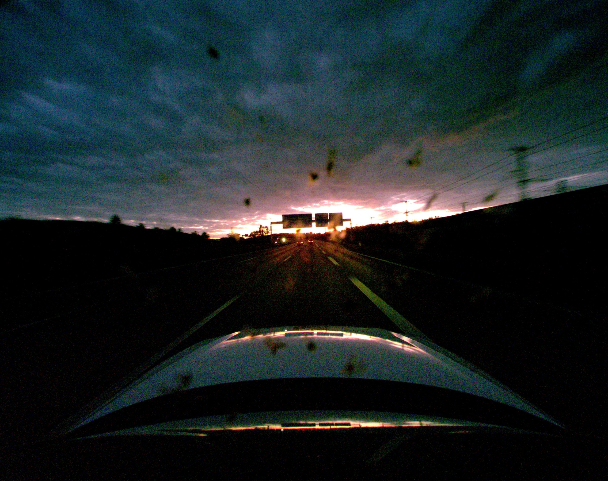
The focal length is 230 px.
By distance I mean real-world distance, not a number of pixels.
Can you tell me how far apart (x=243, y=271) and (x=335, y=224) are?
190ft

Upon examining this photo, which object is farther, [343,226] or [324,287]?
[343,226]

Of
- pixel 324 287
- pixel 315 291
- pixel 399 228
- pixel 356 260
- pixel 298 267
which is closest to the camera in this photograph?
pixel 315 291

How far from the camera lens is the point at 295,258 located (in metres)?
19.8

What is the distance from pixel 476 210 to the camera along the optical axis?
2900 centimetres

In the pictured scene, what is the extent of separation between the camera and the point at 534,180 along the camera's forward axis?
32.9 meters

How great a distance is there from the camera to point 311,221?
68.7 meters

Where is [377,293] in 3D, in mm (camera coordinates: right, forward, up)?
(1945, 6438, -1526)

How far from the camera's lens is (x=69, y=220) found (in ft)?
148

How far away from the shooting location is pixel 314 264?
49.0 feet

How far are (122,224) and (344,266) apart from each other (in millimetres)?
65287

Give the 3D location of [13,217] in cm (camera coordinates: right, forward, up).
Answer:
(-4809, 3710, 355)

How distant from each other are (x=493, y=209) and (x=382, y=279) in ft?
85.3

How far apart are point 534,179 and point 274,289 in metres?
41.9

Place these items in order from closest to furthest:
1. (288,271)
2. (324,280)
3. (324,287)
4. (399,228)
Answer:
(324,287) → (324,280) → (288,271) → (399,228)

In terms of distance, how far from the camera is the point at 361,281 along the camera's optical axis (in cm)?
834

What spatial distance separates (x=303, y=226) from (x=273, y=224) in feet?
29.5

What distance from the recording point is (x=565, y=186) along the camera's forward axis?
36.2 m

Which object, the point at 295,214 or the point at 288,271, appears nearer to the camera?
the point at 288,271

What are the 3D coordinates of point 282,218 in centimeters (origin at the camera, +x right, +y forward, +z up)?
(-775, 6843, 626)

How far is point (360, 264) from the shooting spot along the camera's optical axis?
14324 mm

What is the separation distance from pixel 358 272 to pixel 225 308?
6.89 m
